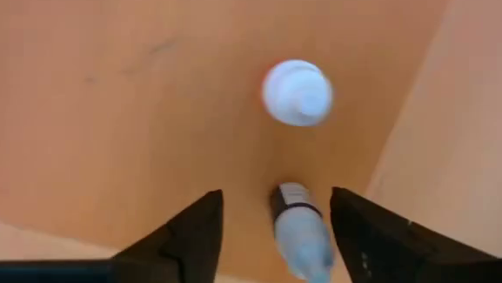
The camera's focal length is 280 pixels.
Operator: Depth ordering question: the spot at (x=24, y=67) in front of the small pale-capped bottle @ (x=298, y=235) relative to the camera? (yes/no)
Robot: no
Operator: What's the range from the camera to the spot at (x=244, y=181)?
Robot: 12.0 centimetres
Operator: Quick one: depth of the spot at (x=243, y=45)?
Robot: 10.7 centimetres
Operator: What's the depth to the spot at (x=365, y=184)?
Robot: 12.2 centimetres
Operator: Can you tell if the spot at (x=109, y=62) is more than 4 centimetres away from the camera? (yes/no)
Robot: yes
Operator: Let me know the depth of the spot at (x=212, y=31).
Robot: 10.5 centimetres
